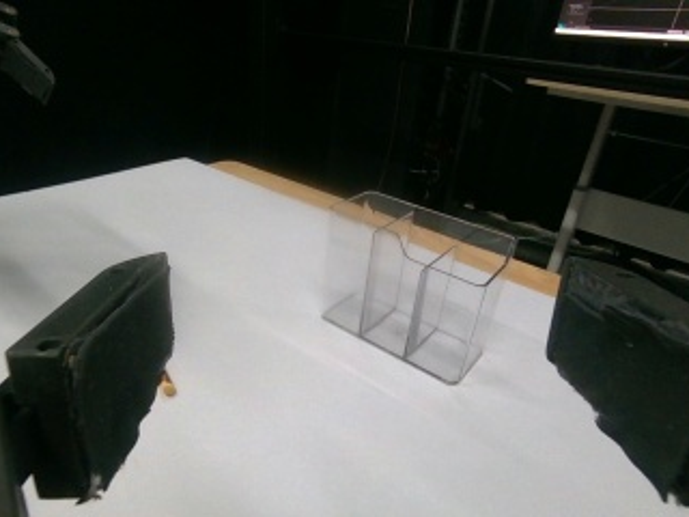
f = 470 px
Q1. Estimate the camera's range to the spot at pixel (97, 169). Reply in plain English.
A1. Close to 1.25 meters.

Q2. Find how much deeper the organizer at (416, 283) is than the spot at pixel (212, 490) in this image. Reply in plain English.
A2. 0.08 meters more distance.

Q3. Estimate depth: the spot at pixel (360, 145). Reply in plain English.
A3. Close to 1.67 meters.

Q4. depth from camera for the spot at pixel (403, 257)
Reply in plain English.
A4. The spot at pixel (403, 257) sits about 0.33 meters away.

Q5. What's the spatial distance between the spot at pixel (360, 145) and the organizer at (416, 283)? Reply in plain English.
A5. That's roughly 1.40 meters.

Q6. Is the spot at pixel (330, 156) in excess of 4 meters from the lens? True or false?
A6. false

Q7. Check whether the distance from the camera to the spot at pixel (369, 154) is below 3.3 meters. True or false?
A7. true

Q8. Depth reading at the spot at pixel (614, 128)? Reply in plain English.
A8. I'd say 1.83 meters.

